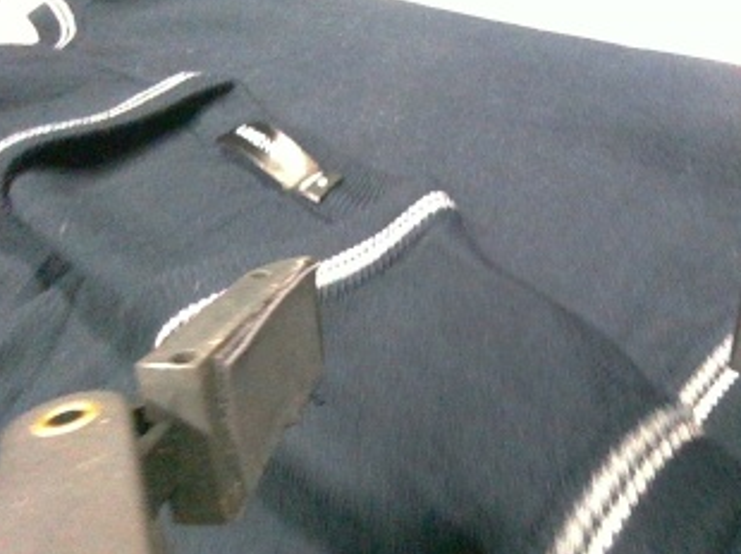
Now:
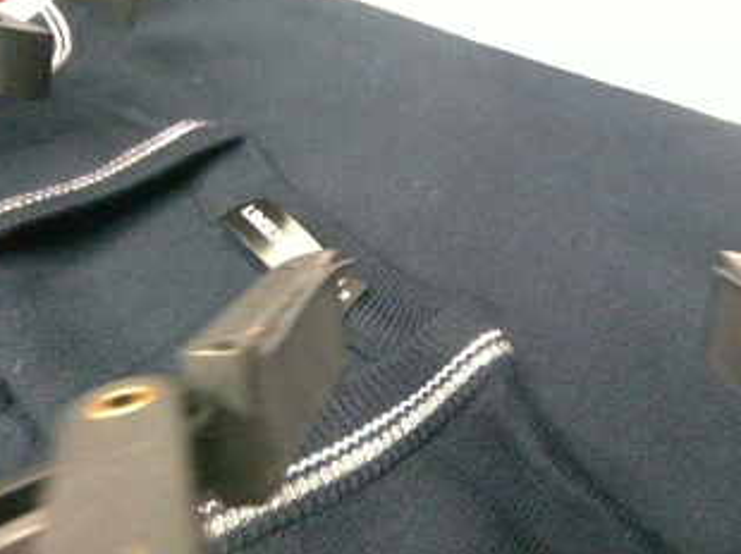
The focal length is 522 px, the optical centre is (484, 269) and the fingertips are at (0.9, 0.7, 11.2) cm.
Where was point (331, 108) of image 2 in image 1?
[307, 62]
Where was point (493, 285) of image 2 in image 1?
[445, 176]
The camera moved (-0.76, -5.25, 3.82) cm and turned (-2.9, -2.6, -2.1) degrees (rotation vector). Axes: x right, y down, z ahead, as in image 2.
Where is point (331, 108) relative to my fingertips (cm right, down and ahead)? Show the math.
Match in image 1: (307, 62)
Lens distortion: small
Without the rotation = (307, 62) rotated by (2.9, 2.6, 2.1) degrees = (338, 28)
Disparity in y = 28 − 108 = -80 px
Pixels from centre = 28 − 269 = -241 px
Depth = (focal length × move down − pixels from centre × move ahead) ÷ disparity = (522 × (-5.25) − (-241) × 3.82) ÷ (-80) = (-2740.5 − (-920.62)) ÷ (-80) = -1819.88 ÷ (-80) = 22.7 cm
Right of the camera = (x − centre x) × depth ÷ focal length = (331 − 484) × 22.7 ÷ 522 = -6.7 cm
Down from the camera = (y − centre y) × depth ÷ focal length = (108 − 269) × 22.7 ÷ 522 = -7.0 cm
From the fingertips = (right, down, depth) − fingertips = (-6.7, -7.0, 22.7) − (0.9, 0.7, 11.2) = (-7.6, -7.7, 11.5) cm
Is that point where the fingertips would close? no
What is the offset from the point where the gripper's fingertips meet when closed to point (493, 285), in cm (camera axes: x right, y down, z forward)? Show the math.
Match in image 1: (445, 176)
Lens distortion: small
Without the rotation = (445, 176) rotated by (2.9, 2.6, 2.1) degrees = (472, 148)
Disparity in y = 148 − 285 = -137 px
Pixels from centre = 148 − 269 = -121 px
Depth = (focal length × move down − pixels from centre × move ahead) ÷ disparity = (522 × (-5.25) − (-121) × 3.82) ÷ (-137) = (-2740.5 − (-462.22)) ÷ (-137) = -2278.28 ÷ (-137) = 16.6 cm
Right of the camera = (x − centre x) × depth ÷ focal length = (493 − 484) × 16.6 ÷ 522 = 0.3 cm
Down from the camera = (y − centre y) × depth ÷ focal length = (285 − 269) × 16.6 ÷ 522 = 0.5 cm
From the fingertips = (right, down, depth) − fingertips = (0.3, 0.5, 16.6) − (0.9, 0.7, 11.2) = (-0.6, -0.2, 5.4) cm
Is that point where the fingertips would close? no
